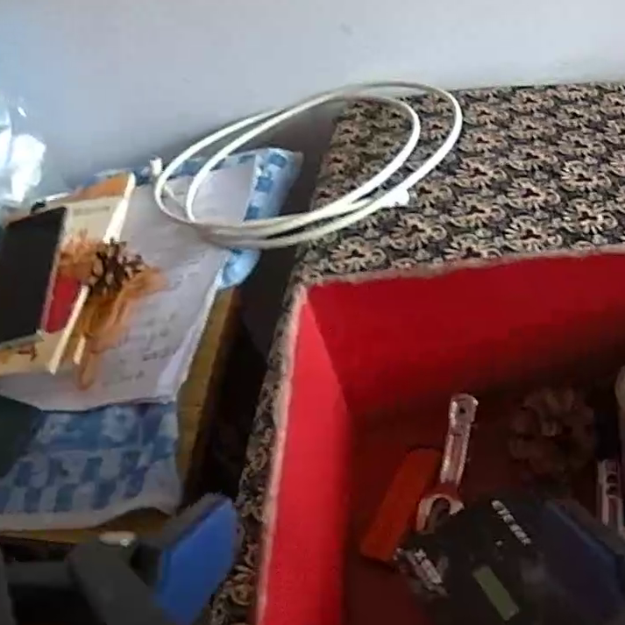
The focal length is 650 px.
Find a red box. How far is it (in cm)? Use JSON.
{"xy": [379, 350], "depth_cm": 31.9}
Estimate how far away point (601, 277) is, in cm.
28.4
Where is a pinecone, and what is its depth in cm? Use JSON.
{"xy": [555, 422], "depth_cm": 31.9}
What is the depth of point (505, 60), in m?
0.603
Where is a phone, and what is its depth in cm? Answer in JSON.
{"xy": [29, 247], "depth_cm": 52.7}
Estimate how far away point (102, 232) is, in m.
0.542
